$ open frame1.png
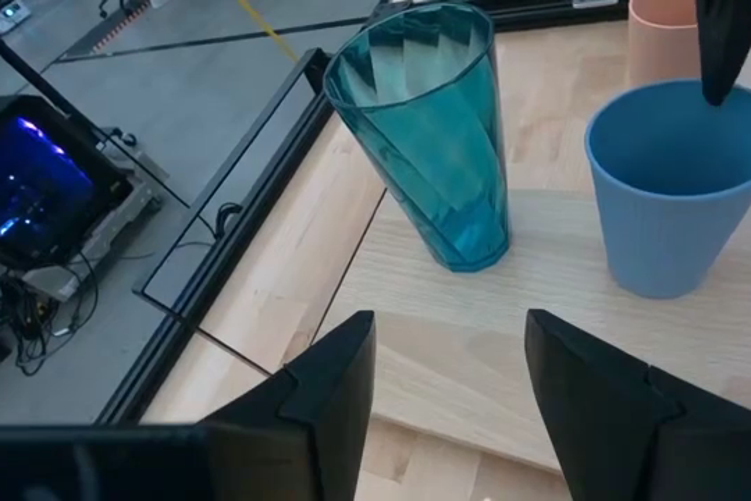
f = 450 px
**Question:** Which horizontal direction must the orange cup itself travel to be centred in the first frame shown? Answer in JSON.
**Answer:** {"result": "left"}

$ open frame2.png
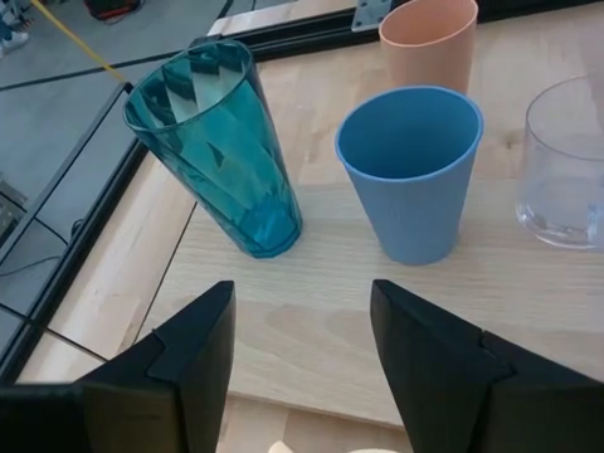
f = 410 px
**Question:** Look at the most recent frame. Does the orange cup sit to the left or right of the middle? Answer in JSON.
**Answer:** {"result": "right"}

